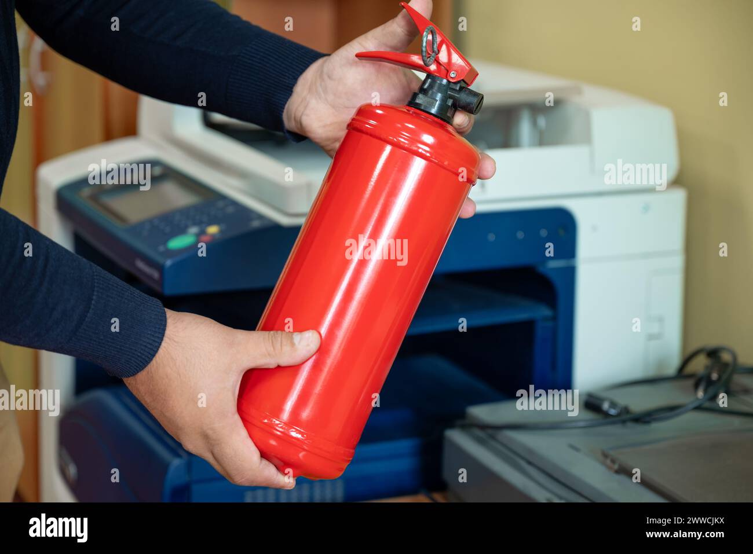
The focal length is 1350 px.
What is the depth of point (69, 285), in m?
0.96
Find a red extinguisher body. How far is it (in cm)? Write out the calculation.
Location: (355, 282)
Edge pixels: (283, 469), (424, 113)
Span in pixels = √((424 - 283)² + (469 - 113)²) = 383 px
Actual span ≈ 27.4 cm
Depth = focal length · actual span / span in pixels = 1350 · 27.4 / 383 = 96.6 cm
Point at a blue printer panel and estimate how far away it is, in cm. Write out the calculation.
Location: (175, 232)
Edge pixels: (57, 195), (283, 261)
Span in pixels = √((283 - 57)² + (261 - 195)²) = 235 px
Actual span ≈ 22.4 cm
Depth = focal length · actual span / span in pixels = 1350 · 22.4 / 235 = 128.7 cm
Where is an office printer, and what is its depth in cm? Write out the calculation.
Location: (475, 312)
Edge pixels: (41, 353), (683, 227)
Span in pixels = √((683 - 41)² + (353 - 227)²) = 654 px
Actual span ≈ 66.0 cm
Depth = focal length · actual span / span in pixels = 1350 · 66.0 / 654 = 136.2 cm
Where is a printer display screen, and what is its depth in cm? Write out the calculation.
Location: (146, 200)
Edge pixels: (95, 203), (203, 195)
Span in pixels = √((203 - 95)² + (203 - 195)²) = 108 px
Actual span ≈ 11.1 cm
Depth = focal length · actual span / span in pixels = 1350 · 11.1 / 108 = 138.8 cm
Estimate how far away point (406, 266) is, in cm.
97.0
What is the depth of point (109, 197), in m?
1.42
